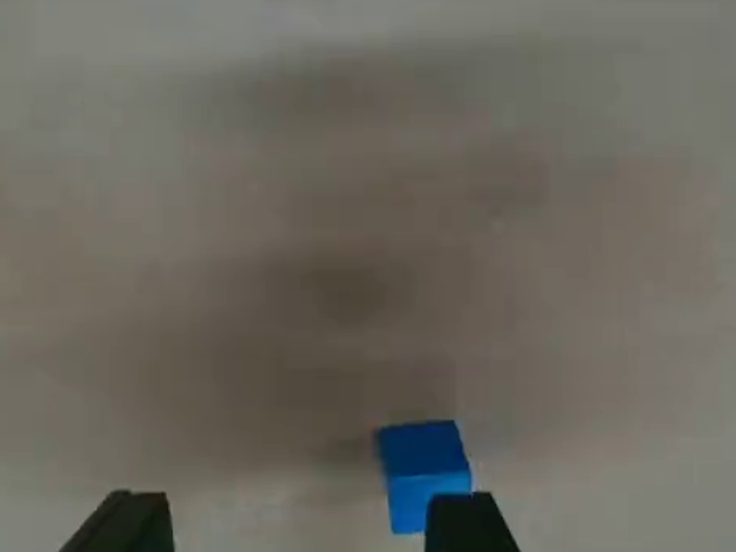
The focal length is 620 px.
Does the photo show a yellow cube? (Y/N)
N.
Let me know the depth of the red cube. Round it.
Red cube not found.
Find the blue cube. Give the pixel, then the depth in centimetres.
column 425, row 475, 36 cm
How far back from the lens is point column 383, row 102? Round it.
About 31 cm.
